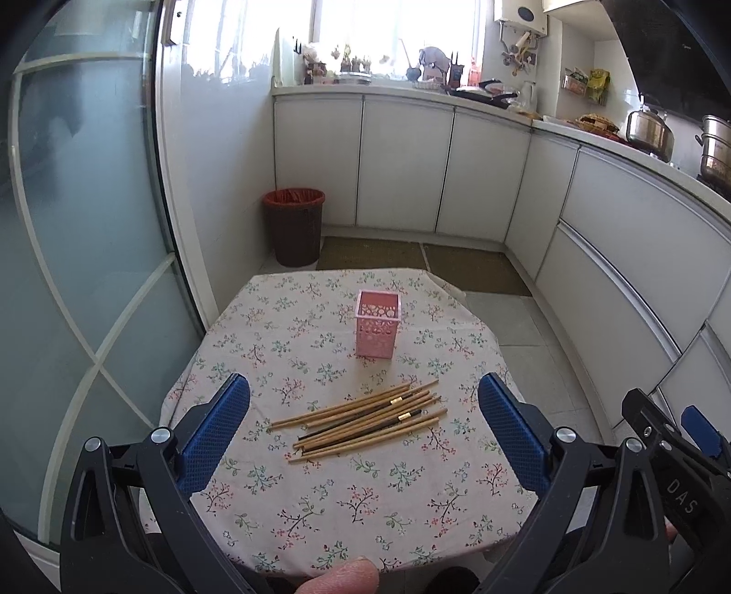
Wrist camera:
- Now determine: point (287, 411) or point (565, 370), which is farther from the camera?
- point (565, 370)
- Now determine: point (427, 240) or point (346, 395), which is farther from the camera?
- point (427, 240)
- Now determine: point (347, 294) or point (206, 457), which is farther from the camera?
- point (347, 294)
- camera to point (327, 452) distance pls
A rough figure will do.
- 359 mm
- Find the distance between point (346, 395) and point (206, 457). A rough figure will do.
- 388 mm
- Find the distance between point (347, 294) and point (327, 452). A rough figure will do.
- 367 mm
